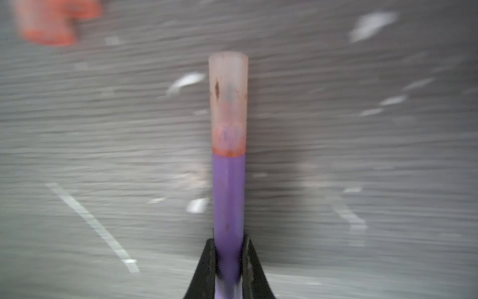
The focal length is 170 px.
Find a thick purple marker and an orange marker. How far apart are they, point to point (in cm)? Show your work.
Thick purple marker: pixel (229, 177), depth: about 7.0 cm
Orange marker: pixel (43, 26), depth: about 6.9 cm
Difference across the image: about 9.7 cm
Depth difference = 7.0 - 6.9 = 0.1 cm
Distance = sqrt(difference across the image^2 + depth difference^2) = sqrt(9.7^2 + 0.1^2) = 9.7 cm
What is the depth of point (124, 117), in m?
0.086
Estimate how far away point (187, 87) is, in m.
0.077
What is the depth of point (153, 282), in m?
0.118
